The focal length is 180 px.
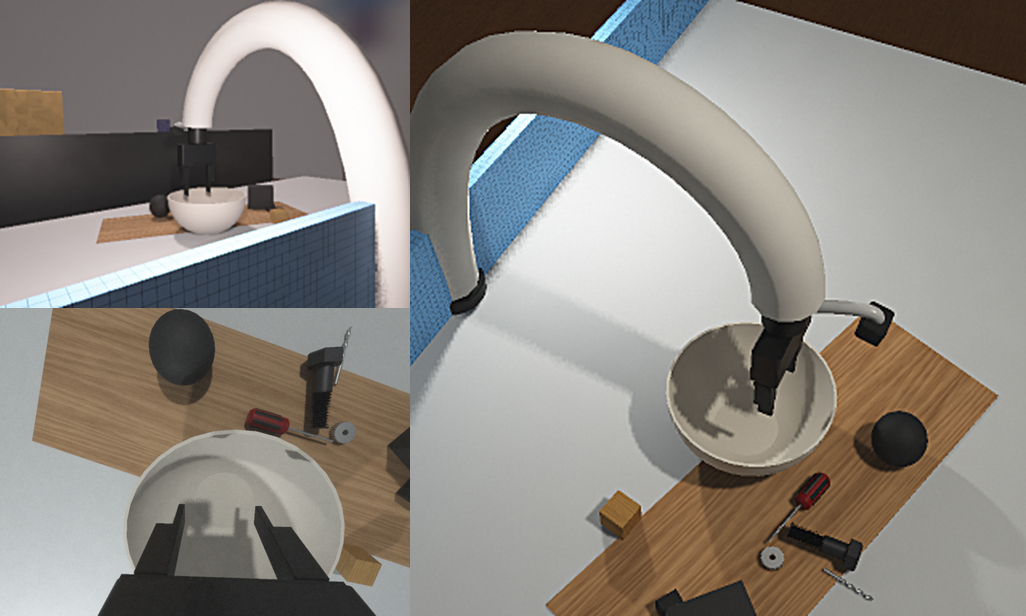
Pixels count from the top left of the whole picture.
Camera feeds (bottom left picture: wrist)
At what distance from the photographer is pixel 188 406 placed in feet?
0.746

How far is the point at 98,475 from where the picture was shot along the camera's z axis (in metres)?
0.250

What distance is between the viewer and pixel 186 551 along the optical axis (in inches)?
9.33

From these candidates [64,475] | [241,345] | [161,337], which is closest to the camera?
[161,337]

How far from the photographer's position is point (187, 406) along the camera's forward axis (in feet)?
0.746

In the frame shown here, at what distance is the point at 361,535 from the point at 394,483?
0.265ft

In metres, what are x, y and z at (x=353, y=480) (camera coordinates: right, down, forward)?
(0.193, 0.024, 0.244)

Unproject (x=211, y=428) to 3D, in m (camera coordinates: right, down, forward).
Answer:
(0.009, -0.043, 0.233)

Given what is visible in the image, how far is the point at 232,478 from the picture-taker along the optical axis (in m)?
0.242

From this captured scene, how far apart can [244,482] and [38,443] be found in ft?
0.919

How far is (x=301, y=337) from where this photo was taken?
0.211 m

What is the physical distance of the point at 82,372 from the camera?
0.221 metres

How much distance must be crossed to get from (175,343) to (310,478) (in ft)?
0.563

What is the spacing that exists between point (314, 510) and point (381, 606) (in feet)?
0.803

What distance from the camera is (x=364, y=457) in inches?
9.35

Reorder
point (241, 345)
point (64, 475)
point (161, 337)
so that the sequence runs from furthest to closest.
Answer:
point (64, 475), point (241, 345), point (161, 337)

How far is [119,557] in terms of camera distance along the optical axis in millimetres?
277

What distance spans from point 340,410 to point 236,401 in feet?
0.415

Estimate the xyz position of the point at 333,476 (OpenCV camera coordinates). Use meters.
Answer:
(0.167, 0.019, 0.243)

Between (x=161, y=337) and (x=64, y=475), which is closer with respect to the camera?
(x=161, y=337)

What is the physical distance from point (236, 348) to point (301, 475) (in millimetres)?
160

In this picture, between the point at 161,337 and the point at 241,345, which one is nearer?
the point at 161,337
